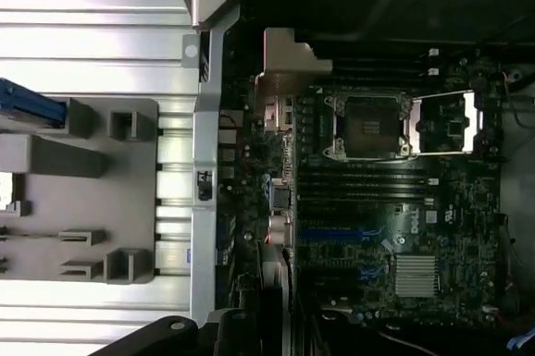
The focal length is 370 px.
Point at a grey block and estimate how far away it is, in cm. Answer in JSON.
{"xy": [21, 153], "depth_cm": 26.5}
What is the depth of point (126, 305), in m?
0.405
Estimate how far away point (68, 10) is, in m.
0.411
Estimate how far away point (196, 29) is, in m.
0.254
